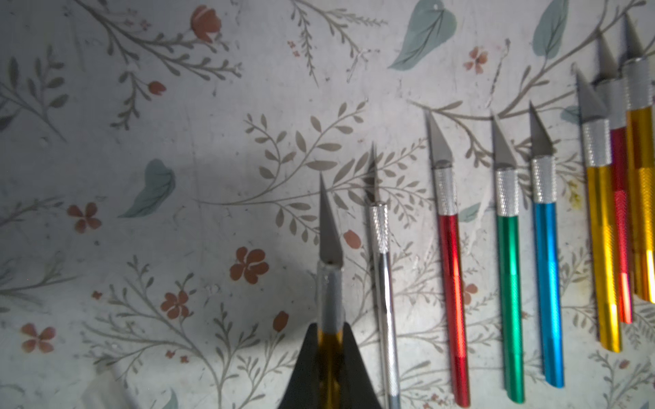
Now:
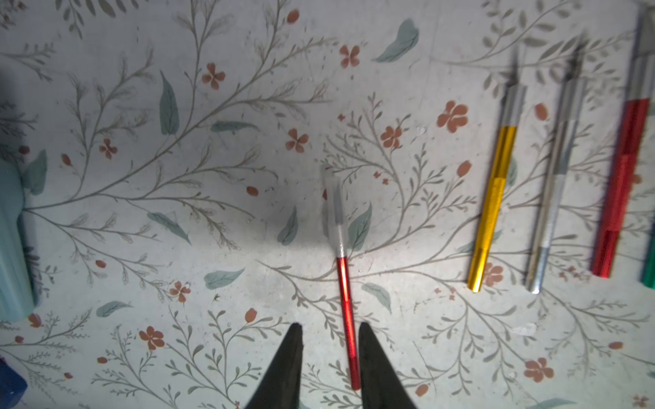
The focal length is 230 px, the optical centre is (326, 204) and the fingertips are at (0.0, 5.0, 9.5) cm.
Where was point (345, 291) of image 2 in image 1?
out of view
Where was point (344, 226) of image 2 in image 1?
out of view
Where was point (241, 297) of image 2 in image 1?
out of view
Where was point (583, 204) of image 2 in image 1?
[426, 327]
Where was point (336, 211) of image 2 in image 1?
out of view
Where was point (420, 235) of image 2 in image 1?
out of view
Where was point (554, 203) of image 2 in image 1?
[390, 343]
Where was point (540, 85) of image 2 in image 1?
[343, 210]
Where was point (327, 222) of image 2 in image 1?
out of view
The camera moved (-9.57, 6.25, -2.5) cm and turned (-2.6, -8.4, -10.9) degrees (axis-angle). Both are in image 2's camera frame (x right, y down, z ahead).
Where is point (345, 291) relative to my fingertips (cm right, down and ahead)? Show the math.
Same point in image 1: out of view, so can't triangulate
Estimated depth ≈ 14.8 cm
Right of the camera ≈ 1.2 cm
Down from the camera ≈ 5.3 cm
From the fingertips = (right, down, depth) - fingertips = (1.2, 5.3, 14.8) - (0.0, 5.0, 9.5) = (1.2, 0.3, 5.3) cm
Between the fingers? no
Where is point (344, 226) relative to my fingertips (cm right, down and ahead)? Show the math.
Same point in image 1: out of view, so can't triangulate
Estimated depth ≈ 14.2 cm
Right of the camera = (x - centre x) * depth / focal length = (344 - 326) * 14.2 / 230 = 1.1 cm
Down from the camera = (y - centre y) * depth / focal length = (226 - 204) * 14.2 / 230 = 1.4 cm
From the fingertips = (right, down, depth) - fingertips = (1.1, 1.4, 14.2) - (0.0, 5.0, 9.5) = (1.1, -3.6, 4.7) cm
Between the fingers? no
